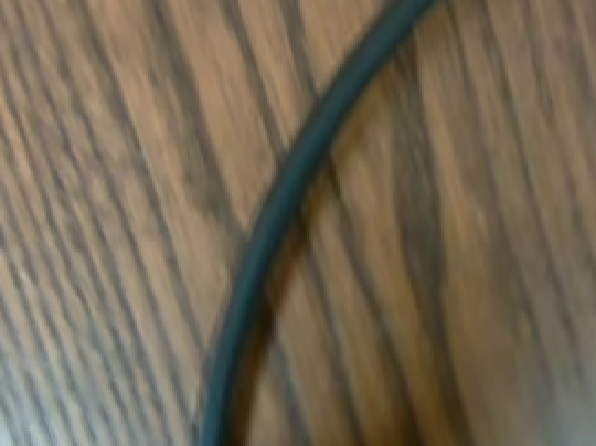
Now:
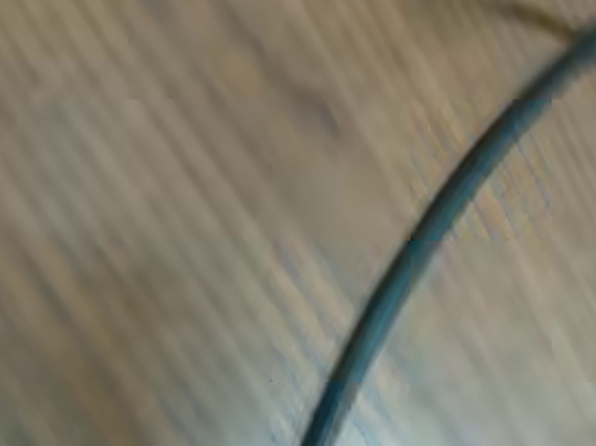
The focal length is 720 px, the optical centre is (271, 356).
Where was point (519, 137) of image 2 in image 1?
out of view
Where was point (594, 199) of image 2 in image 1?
out of view
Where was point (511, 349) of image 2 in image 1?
out of view
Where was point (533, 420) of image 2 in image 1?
out of view
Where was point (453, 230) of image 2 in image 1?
out of view
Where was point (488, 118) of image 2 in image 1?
out of view
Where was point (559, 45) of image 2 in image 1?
out of view
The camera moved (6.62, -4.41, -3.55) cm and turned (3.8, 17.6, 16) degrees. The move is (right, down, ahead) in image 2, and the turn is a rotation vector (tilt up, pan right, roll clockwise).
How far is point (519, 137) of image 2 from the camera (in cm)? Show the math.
Match in image 1: out of view, so can't triangulate
Depth ≈ 16.3 cm
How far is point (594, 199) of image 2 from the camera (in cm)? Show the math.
Match in image 1: out of view, so can't triangulate
Depth ≈ 16.8 cm
